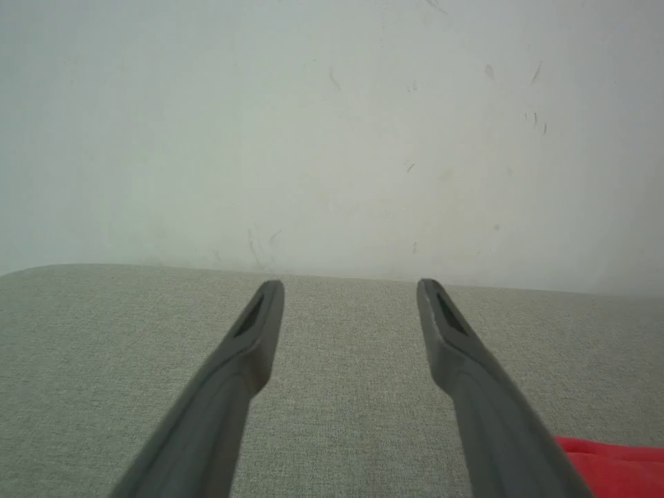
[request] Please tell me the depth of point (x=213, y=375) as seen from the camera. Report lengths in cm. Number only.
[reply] 7.3
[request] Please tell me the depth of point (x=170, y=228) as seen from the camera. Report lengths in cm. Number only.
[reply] 56.5
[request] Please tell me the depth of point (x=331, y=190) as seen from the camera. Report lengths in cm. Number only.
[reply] 51.6
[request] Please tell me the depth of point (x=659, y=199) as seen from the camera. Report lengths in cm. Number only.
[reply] 48.4
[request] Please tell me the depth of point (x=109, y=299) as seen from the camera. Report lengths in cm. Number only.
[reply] 36.9
